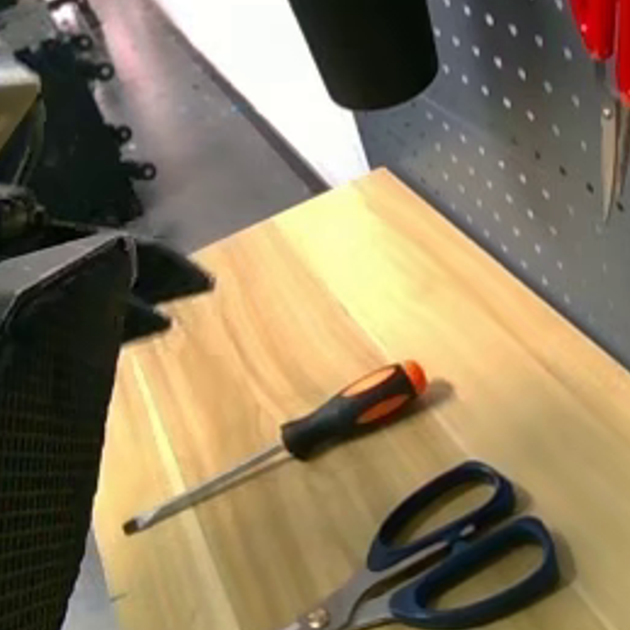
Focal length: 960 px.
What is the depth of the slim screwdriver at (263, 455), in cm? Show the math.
Actual size ≈ 18.6 cm
Edges: (125, 525), (425, 375)
Size in pixels = √((425 − 125)² + (525 − 375)²) = 335 px
Distance from the camera = focal length × actual size ÷ size in pixels = 960 × 18.6 ÷ 335 = 53.3 cm
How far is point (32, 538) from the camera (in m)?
0.074
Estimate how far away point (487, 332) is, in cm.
58.7
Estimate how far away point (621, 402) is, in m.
0.504
